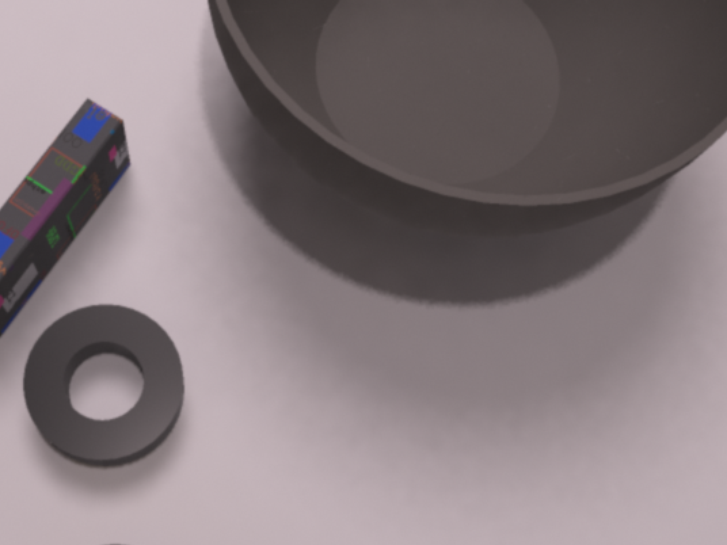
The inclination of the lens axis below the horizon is 70°.
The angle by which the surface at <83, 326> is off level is 0°.
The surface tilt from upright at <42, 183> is 90°.
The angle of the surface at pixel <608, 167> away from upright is 33°.
